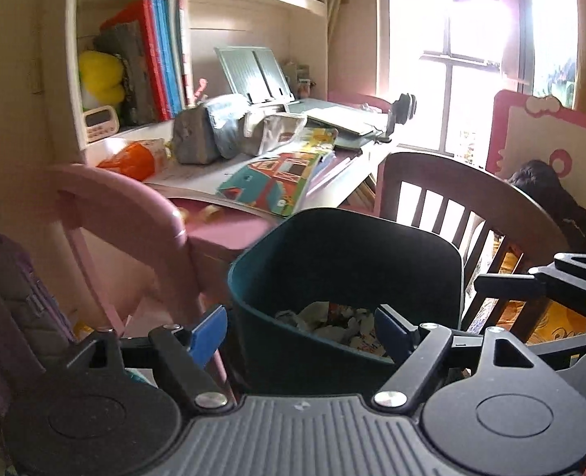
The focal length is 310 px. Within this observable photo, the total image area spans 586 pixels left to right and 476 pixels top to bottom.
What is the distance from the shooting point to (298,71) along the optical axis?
1.17 meters

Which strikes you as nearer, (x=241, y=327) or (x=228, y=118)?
(x=241, y=327)

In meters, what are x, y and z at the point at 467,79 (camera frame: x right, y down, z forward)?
(1.529, -1.403, 2.097)

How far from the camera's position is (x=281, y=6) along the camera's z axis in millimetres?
1003

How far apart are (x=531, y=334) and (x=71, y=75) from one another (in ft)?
2.85

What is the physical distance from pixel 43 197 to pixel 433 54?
9.336 feet

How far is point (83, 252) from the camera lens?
616 mm

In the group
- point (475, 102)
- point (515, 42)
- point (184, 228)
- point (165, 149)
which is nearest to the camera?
point (184, 228)

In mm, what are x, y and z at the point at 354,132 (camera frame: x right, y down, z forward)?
(145, -252, 688)

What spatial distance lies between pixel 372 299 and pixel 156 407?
41.7 centimetres

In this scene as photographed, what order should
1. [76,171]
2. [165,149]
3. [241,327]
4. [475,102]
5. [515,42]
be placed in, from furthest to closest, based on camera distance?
[475,102], [515,42], [165,149], [76,171], [241,327]

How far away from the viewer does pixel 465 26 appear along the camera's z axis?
184.2 cm

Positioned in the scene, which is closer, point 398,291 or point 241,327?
point 241,327

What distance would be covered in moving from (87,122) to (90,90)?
0.234 ft

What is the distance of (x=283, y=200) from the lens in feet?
1.34

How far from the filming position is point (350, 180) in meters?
0.65

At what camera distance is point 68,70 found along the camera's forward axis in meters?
0.36

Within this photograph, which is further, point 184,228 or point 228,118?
point 228,118

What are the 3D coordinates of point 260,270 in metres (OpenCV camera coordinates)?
(-0.037, 0.037, 0.345)

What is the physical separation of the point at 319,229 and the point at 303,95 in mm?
962

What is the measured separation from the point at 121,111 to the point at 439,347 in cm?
69.3

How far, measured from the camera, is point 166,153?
51.8 centimetres

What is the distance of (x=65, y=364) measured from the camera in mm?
66
